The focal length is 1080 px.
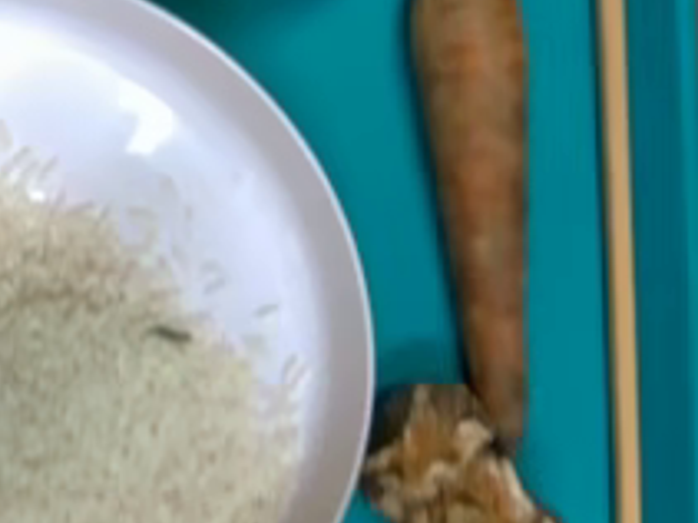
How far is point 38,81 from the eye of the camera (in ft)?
0.833

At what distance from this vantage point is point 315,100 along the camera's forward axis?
0.892 feet

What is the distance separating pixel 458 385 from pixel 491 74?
0.251ft

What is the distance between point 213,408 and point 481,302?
0.072 meters

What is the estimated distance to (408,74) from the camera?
277 mm

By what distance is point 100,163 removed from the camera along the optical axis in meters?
0.259

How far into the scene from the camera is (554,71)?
0.285 m

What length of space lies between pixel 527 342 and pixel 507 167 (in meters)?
0.053

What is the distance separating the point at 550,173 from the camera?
28.7 centimetres

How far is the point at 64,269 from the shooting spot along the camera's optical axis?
0.256 meters

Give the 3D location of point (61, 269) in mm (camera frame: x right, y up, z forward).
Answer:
(-69, -2, 256)

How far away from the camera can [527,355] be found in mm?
288

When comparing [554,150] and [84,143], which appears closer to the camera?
[84,143]

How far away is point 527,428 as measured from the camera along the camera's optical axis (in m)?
0.291

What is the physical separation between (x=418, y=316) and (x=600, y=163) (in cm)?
6.3

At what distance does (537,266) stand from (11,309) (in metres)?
0.135

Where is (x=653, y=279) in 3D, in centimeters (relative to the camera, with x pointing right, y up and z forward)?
(8.1, -0.5, 28.8)

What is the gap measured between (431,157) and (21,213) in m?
0.103

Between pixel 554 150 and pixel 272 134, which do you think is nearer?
pixel 272 134

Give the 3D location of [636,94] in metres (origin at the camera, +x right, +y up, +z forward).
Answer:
(0.075, 0.043, 0.285)
